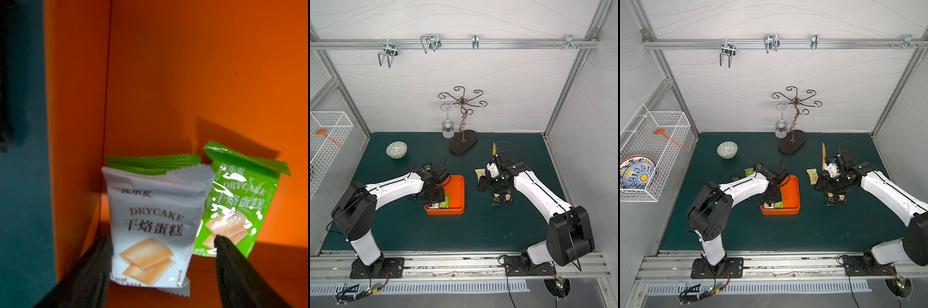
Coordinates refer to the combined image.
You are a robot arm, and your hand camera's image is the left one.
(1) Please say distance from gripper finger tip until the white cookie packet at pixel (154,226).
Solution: roughly 1.7 cm
